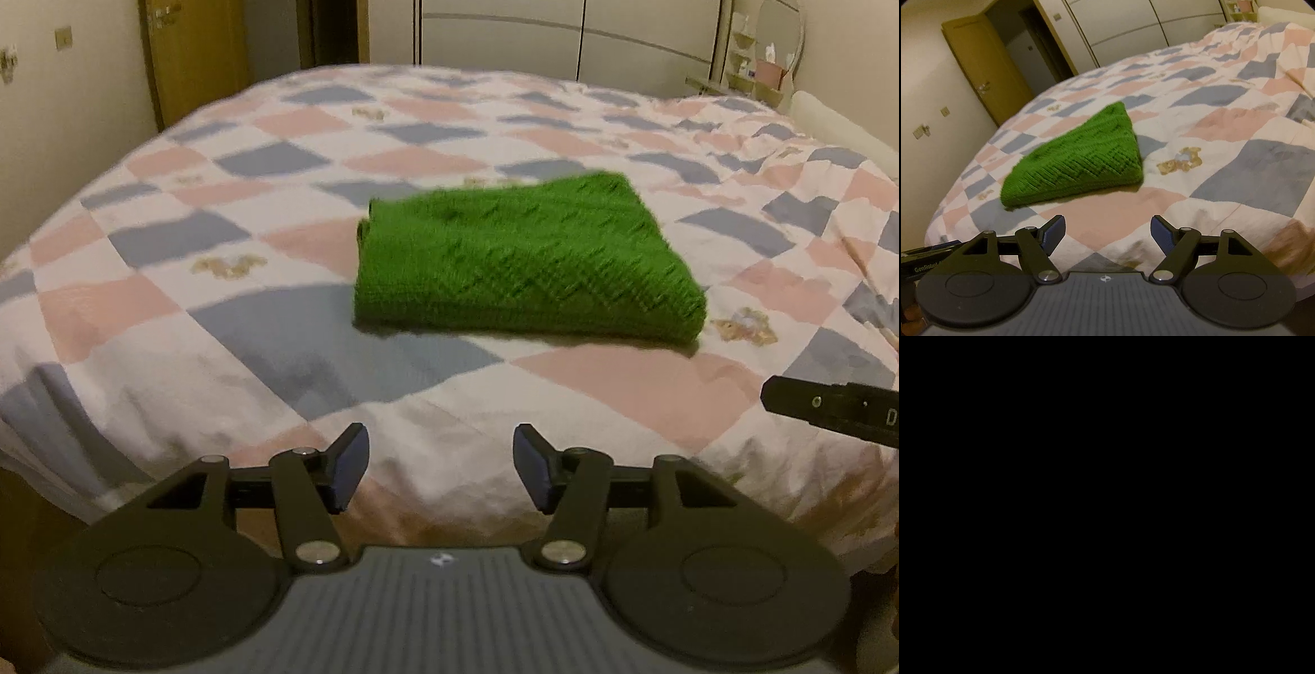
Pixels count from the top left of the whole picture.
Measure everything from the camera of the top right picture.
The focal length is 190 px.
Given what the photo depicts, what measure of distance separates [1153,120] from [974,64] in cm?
230.6

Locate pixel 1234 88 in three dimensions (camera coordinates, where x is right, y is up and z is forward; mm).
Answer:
(307, 211, 362)

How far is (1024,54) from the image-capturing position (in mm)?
2958

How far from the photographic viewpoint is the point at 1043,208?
320mm

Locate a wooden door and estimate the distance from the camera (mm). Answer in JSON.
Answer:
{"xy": [986, 67], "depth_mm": 1713}

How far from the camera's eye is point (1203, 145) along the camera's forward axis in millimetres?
279

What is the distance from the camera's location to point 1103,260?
20.7 centimetres

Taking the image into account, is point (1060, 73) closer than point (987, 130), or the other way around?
point (987, 130)

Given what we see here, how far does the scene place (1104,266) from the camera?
0.665 ft

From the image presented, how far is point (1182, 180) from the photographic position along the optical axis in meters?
0.248

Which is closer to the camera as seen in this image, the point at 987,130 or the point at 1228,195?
the point at 1228,195

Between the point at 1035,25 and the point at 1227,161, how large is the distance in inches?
157.22

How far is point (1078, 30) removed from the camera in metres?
1.778

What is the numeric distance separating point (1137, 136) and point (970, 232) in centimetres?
41.8

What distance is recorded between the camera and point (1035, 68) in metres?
3.147

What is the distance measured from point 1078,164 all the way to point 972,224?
0.960 feet

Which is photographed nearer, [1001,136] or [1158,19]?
[1001,136]

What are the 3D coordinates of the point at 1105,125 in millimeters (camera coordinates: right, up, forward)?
(-3, 97, 369)
